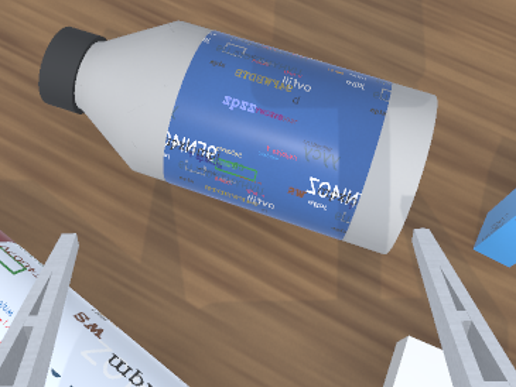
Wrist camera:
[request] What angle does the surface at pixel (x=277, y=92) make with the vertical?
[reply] 89 degrees
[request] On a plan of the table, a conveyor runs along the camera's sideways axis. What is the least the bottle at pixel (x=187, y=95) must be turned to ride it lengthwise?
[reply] 18 degrees
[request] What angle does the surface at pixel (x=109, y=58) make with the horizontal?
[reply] 31 degrees
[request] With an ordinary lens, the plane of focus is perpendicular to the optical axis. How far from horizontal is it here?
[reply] 20 degrees
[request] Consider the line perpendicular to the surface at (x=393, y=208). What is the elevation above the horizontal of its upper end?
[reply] 42 degrees
